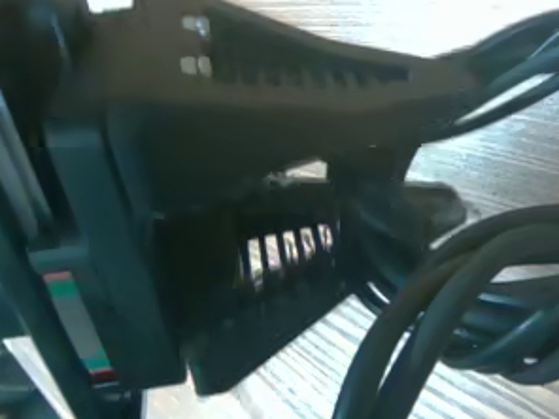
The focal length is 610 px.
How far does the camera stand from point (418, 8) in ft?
0.943

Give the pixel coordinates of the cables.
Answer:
(556, 314)

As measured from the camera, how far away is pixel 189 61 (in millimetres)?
122

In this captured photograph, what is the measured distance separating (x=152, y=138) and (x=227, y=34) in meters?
0.046

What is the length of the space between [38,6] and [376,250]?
0.087 meters

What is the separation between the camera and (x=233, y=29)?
139mm

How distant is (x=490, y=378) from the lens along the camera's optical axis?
9.88 inches

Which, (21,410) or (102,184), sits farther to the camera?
(21,410)

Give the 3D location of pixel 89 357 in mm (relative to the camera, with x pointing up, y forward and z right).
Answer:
(-30, 125, -38)

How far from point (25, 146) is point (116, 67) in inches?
0.84

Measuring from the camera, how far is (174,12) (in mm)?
135

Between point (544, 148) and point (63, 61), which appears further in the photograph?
point (544, 148)

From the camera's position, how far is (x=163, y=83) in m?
0.107

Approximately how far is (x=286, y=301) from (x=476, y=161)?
0.153m

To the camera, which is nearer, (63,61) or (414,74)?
(63,61)

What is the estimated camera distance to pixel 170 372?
130 millimetres

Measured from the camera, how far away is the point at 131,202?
0.352 feet

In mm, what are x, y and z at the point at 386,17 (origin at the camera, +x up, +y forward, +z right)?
(94, 302, 53)
